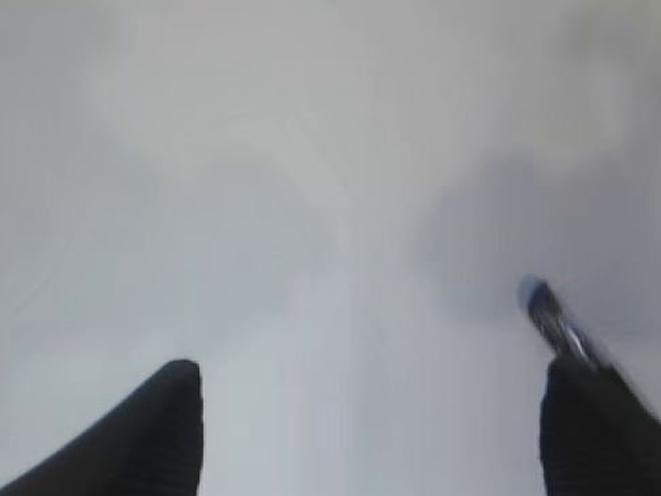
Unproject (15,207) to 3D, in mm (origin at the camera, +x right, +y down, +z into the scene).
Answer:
(-129, -17, 284)

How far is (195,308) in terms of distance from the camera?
0.270 m

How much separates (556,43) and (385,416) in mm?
168

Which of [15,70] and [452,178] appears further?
[15,70]

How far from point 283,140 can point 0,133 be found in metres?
0.120

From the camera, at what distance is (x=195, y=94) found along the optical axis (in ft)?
0.940

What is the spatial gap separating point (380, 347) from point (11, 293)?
0.490 ft

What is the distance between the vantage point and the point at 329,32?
287mm

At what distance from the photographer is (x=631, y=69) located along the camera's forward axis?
27.2 cm

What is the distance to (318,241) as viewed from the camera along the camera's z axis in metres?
0.270

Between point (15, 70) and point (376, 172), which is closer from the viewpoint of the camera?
point (376, 172)

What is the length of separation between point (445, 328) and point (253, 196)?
0.309 feet

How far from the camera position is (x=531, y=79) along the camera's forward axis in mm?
274

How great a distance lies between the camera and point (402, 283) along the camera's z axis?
26.4 cm

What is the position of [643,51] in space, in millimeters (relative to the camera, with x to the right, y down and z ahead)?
(130, -81, 272)

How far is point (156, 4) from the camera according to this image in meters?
0.296

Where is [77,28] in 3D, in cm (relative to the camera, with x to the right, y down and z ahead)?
(-11.0, -9.6, 29.7)

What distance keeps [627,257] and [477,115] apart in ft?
0.268

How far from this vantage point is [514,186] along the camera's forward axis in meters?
0.267

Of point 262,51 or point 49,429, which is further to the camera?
point 262,51

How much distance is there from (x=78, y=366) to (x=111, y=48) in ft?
0.442
